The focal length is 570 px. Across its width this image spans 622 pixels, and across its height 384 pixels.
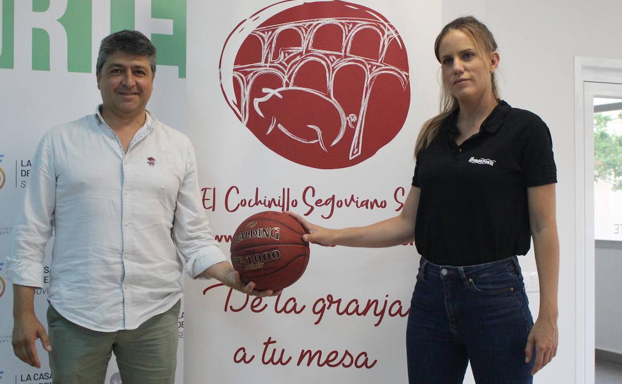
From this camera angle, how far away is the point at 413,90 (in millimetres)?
2418

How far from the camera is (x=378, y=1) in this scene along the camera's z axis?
238 centimetres

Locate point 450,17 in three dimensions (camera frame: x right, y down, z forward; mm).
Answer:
(642, -806, 2618)

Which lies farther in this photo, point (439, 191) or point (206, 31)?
point (206, 31)

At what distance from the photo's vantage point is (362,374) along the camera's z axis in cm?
235

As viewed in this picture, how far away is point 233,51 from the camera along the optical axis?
223 cm

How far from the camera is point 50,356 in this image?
5.73ft

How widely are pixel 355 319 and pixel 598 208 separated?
1.63 meters

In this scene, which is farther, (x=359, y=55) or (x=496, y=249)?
(x=359, y=55)

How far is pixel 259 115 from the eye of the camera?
2258mm

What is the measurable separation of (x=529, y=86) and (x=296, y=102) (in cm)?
125

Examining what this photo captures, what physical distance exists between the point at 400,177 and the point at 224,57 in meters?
0.88

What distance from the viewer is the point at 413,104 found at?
2.42m

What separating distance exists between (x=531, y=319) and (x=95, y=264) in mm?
1313

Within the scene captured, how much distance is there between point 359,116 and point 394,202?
389mm

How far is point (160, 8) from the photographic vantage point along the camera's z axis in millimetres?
2133

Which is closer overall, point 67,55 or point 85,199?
point 85,199

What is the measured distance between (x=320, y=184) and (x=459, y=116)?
673 millimetres

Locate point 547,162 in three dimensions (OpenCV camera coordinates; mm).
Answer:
(680, -86, 1631)

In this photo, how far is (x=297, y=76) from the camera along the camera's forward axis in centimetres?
230

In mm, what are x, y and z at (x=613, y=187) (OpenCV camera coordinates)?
(1676, -28, 3145)
